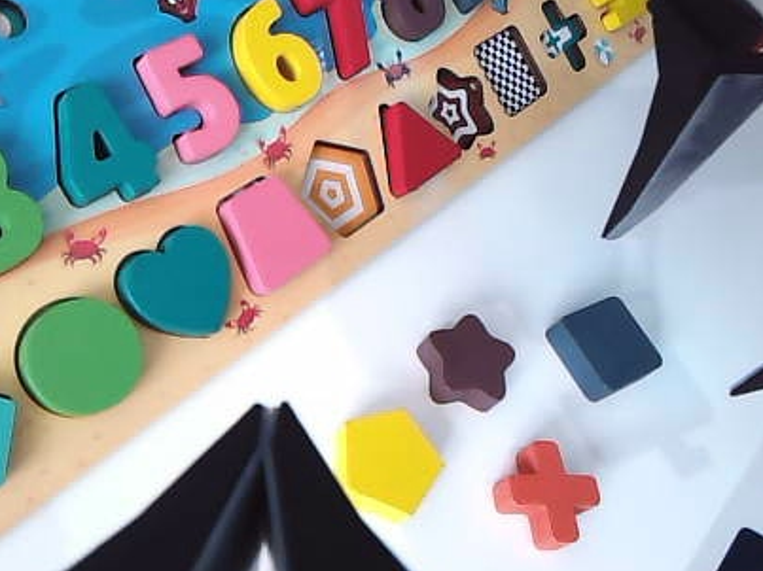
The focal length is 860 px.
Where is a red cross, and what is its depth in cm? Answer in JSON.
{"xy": [551, 494], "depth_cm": 30.2}
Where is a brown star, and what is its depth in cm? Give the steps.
Position in the image: (462, 360)
Opposite edges: (431, 332), (498, 399)
Span in the image = √((498 − 431)² + (399 − 332)²) = 95 px
Actual span ≈ 3.4 cm
Distance = focal length × actual span ÷ span in the image = 860 × 3.4 ÷ 95 = 30.8 cm
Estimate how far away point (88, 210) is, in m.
0.257
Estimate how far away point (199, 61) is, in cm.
28.5
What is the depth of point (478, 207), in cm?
35.6
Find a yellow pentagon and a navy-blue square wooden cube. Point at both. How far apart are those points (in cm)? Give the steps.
Yellow pentagon: at (387, 464), depth ≈ 27.4 cm
Navy-blue square wooden cube: at (597, 341), depth ≈ 33.6 cm
Gap in the image plane ≈ 9.4 cm
Depth gap = 33.6 − 27.4 = 6.2 cm
Straight-line distance = √(gap in the image plane² + depth gap²) = √(9.4² + 6.2²) = 11.3 cm
